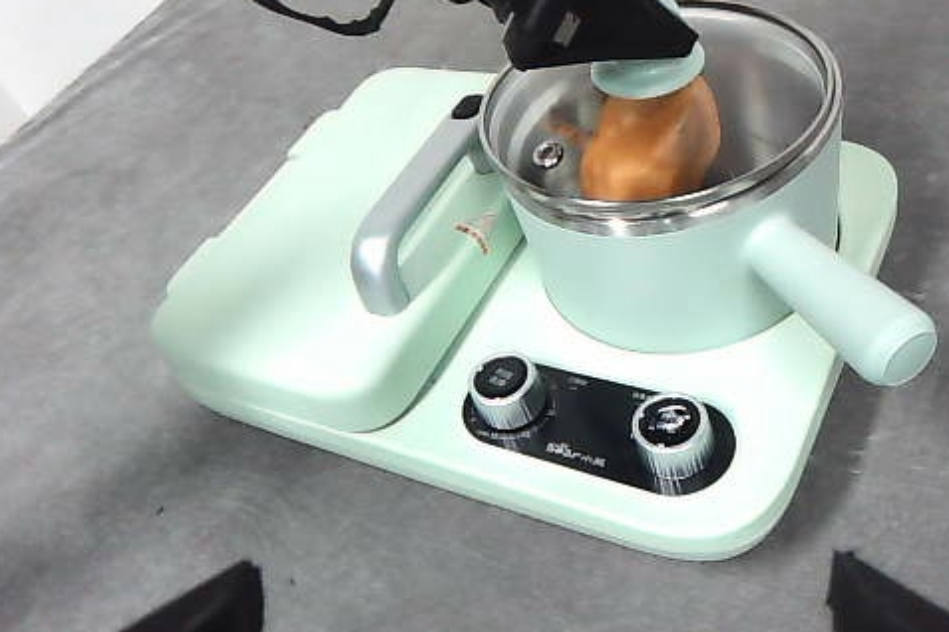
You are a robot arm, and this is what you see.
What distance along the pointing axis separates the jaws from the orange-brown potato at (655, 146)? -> 31.6 cm
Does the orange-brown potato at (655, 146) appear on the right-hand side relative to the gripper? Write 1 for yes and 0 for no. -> 1
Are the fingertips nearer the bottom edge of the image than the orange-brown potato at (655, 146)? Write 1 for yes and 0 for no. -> 1
